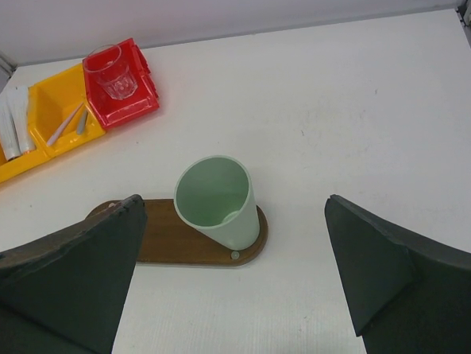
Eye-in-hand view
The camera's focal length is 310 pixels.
The distance separating the tray @ x=171, y=242 from the fingertips is 33.3cm.
The left/right gap between the gripper fingers and the cup @ x=214, y=194 measures 3.1cm to the left.
The camera is separated from the cup @ x=214, y=194 by 40.1cm.
